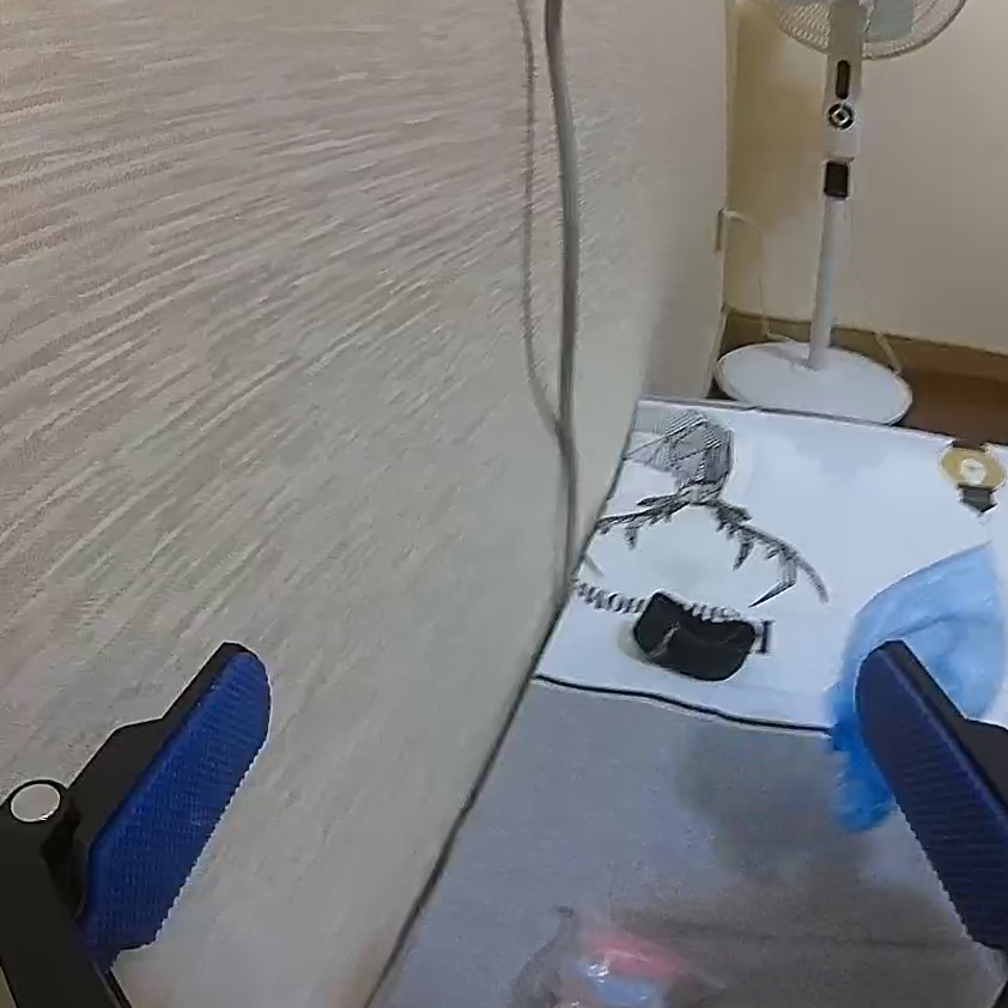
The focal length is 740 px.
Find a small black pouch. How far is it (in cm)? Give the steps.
Pixel: (692, 636)
Endpoints: (633, 623), (749, 656)
Span in pixels = sqrt((749 - 633)**2 + (656 - 623)**2) = 121 px
True span ~ 6.5 cm
Depth = focal length * true span / span in pixels = 740 * 6.5 / 121 = 39.8 cm
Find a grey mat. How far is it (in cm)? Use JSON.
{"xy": [758, 881], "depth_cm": 26.9}
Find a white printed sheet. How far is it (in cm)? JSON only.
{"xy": [902, 546], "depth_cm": 47.3}
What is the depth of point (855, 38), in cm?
106.6
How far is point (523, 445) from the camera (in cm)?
33.1
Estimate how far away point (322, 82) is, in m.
0.146
